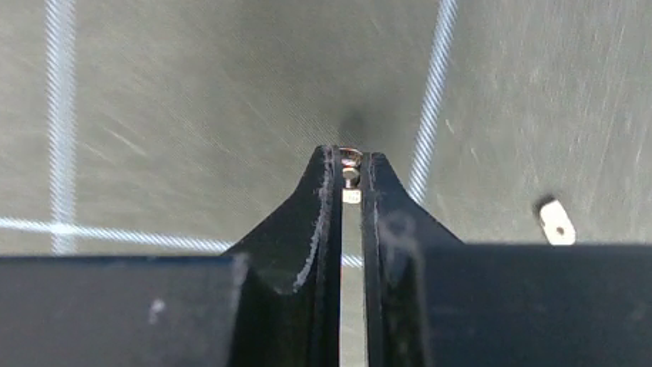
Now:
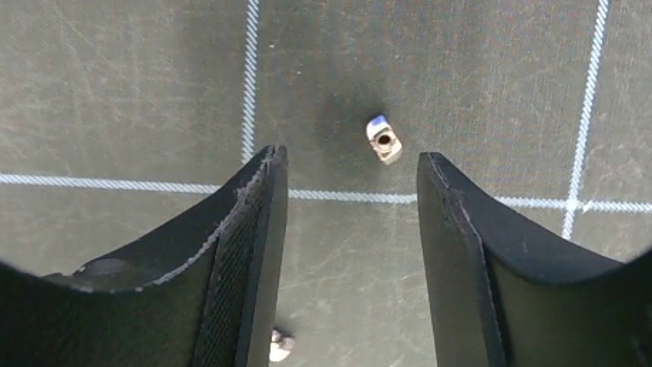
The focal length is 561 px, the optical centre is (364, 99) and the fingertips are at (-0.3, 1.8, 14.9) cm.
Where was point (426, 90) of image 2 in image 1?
[605, 181]
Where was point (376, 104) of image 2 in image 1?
[551, 194]
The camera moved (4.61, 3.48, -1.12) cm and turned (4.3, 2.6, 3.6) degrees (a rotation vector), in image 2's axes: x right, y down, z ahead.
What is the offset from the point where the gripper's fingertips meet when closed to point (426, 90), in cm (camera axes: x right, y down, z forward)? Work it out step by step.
In image 1: (605, 181)
Lens distortion: small
Corrected for the turn = (605, 181) rotated by (-4.3, -2.6, -3.6) degrees = (584, 208)
Parallax in x = 584 - 426 = 158 px
Pixels from centre = 584 - 364 = 220 px
Depth = (focal length · move right - pixels from centre · move ahead) / parallax = (561 · 4.61 - 220 · (-1.12)) / 158 = (2586.21 - (-246.4)) / 158 = 2832.61 / 158 = 17.9 cm
Right of the camera = (x - centre x) · depth / focal length = (426 - 364) · 17.9 / 561 = 2.0 cm
Down from the camera = (y - centre y) · depth / focal length = (90 - 99) · 17.9 / 561 = -0.3 cm
From the fingertips = (right, down, depth) - fingertips = (2.0, -0.3, 17.9) - (-0.3, 1.8, 14.9) = (2.3, -2.1, 3.0) cm
Would the fingertips close on that exact spot? no
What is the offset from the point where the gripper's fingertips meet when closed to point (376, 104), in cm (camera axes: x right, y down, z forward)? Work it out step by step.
In image 1: (551, 194)
Lens distortion: small
Corrected for the turn = (551, 194) rotated by (-4.3, -2.6, -3.6) degrees = (533, 225)
Parallax in x = 533 - 376 = 157 px
Pixels from centre = 533 - 364 = 169 px
Depth = (focal length · move right - pixels from centre · move ahead) / parallax = (561 · 4.61 - 169 · (-1.12)) / 157 = (2586.21 - (-189.28)) / 157 = 2775.49 / 157 = 17.7 cm
Right of the camera = (x - centre x) · depth / focal length = (376 - 364) · 17.7 / 561 = 0.4 cm
Down from the camera = (y - centre y) · depth / focal length = (104 - 99) · 17.7 / 561 = 0.2 cm
From the fingertips = (right, down, depth) - fingertips = (0.4, 0.2, 17.7) - (-0.3, 1.8, 14.9) = (0.7, -1.6, 2.8) cm
Would the fingertips close on that exact spot? no
